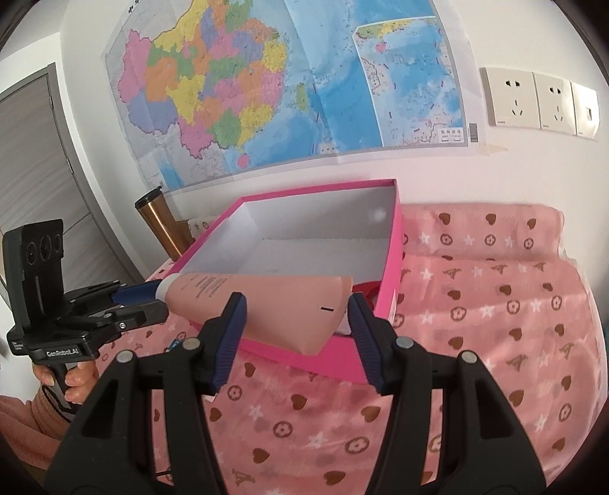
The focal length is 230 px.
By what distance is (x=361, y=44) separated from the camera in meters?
0.223

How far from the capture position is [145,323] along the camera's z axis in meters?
0.128

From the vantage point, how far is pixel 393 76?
23.6 centimetres

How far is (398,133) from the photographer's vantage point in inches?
11.18

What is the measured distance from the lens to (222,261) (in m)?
0.396

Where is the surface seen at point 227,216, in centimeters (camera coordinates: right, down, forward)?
(-12.4, -4.4, 40.7)

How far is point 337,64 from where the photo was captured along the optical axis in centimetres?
25.6

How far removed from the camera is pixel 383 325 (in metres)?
0.085

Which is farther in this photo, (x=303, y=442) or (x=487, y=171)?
(x=487, y=171)

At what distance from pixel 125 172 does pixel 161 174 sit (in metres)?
0.341

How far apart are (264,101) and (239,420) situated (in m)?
0.453

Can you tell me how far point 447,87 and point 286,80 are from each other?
0.237m

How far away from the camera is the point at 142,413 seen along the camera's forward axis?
4.7cm

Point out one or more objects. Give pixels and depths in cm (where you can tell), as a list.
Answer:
- pink patterned cloth [495, 305]
- pink box [396, 244]
- tube [274, 305]: 12.1 cm
- copper tumbler [160, 225]: 51.2 cm

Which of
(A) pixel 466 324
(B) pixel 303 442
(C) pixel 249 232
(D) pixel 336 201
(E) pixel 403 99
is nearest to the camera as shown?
(B) pixel 303 442

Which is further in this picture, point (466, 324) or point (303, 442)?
point (466, 324)

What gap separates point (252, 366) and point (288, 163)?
327 millimetres

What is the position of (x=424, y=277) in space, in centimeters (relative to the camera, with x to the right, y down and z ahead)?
(17.3, 4.9, 27.9)
